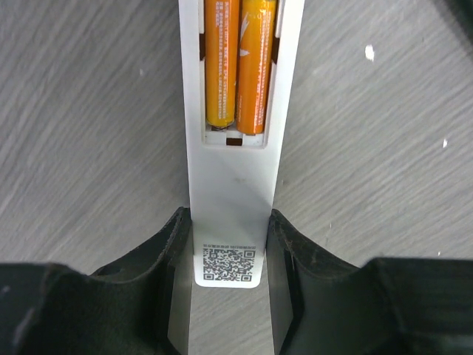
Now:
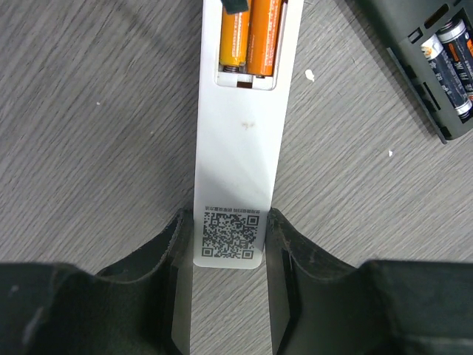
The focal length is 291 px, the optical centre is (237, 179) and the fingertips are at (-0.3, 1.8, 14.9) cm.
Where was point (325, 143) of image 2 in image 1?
[375, 128]
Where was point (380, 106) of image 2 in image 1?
[445, 90]
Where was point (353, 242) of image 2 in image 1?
[387, 230]
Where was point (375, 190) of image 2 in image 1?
[420, 180]
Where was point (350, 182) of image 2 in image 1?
[395, 170]
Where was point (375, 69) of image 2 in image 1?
[448, 47]
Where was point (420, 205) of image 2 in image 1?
[466, 200]
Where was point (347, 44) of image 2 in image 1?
[420, 18]
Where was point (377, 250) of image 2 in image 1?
[411, 239]
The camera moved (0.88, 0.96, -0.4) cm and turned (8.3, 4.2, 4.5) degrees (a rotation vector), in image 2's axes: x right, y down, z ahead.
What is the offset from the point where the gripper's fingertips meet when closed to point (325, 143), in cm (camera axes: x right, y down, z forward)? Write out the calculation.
Same point in image 1: (375, 128)
Lens distortion: small
Without the rotation = (375, 128) rotated by (-8.3, -4.2, -4.5) degrees = (345, 162)
Disparity in x = 345 − 325 = 20 px
Pixels from centre = 345 − 237 = 108 px
Depth = (focal length × move right − pixels from centre × move ahead) ÷ disparity = (291 × 0.88 − 108 × (-0.4)) ÷ 20 = (256.08 − (-43.2)) ÷ 20 = 299.28 ÷ 20 = 15.0 cm
Right of the camera = (x − centre x) × depth ÷ focal length = (325 − 237) × 15.0 ÷ 291 = 4.5 cm
Down from the camera = (y − centre y) × depth ÷ focal length = (143 − 179) × 15.0 ÷ 291 = -1.9 cm
Offset = (right, down, depth) − fingertips = (4.5, -1.9, 15.0) − (-0.3, 1.8, 14.9) = (4.8, -3.7, 0.1) cm
Between the fingers? no
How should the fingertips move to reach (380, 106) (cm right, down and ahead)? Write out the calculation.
Same point in image 1: (445, 90)
Lens distortion: small
Without the rotation = (445, 90) rotated by (-8.3, -4.2, -4.5) degrees = (403, 124)
Disparity in x = 403 − 380 = 23 px
Pixels from centre = 403 − 237 = 166 px
Depth = (focal length × move right − pixels from centre × move ahead) ÷ disparity = (291 × 0.88 − 166 × (-0.4)) ÷ 23 = (256.08 − (-66.4)) ÷ 23 = 322.48 ÷ 23 = 14.0 cm
Right of the camera = (x − centre x) × depth ÷ focal length = (380 − 237) × 14.0 ÷ 291 = 6.9 cm
Down from the camera = (y − centre y) × depth ÷ focal length = (106 − 179) × 14.0 ÷ 291 = -3.5 cm
Offset = (right, down, depth) − fingertips = (6.9, -3.5, 14.0) − (-0.3, 1.8, 14.9) = (7.2, -5.3, -0.9) cm
Between the fingers? no
